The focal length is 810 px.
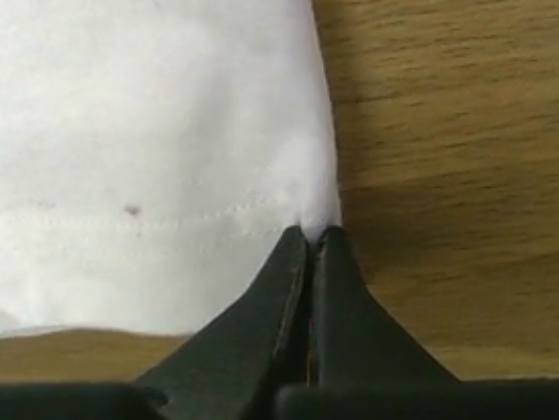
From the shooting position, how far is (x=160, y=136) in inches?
5.69

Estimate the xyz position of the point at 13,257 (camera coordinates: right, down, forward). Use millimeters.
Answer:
(-52, 9, 165)

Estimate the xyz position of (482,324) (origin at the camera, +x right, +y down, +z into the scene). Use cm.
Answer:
(4.0, 2.2, 15.7)

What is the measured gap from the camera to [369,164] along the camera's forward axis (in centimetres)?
14.3

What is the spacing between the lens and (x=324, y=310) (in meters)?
0.105

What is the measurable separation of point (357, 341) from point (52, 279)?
0.294 feet

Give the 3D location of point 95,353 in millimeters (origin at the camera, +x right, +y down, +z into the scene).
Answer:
(-40, 31, 183)

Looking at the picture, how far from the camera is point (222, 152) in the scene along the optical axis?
0.475ft

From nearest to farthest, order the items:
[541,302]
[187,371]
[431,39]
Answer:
[187,371]
[431,39]
[541,302]

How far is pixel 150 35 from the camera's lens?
0.136m

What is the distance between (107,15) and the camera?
13.6 centimetres

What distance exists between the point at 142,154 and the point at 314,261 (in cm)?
3.8

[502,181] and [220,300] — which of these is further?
[220,300]

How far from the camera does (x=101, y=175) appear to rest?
0.152 m

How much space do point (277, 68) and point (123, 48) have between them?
2.7cm

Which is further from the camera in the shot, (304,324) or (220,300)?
(220,300)

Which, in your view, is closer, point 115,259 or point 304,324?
point 304,324

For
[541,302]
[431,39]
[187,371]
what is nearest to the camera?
[187,371]

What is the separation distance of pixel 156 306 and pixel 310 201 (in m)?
0.040

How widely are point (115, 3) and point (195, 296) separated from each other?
59 millimetres

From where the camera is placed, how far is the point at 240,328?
0.100 metres

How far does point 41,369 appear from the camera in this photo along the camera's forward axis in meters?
0.190

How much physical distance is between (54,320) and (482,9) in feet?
0.346
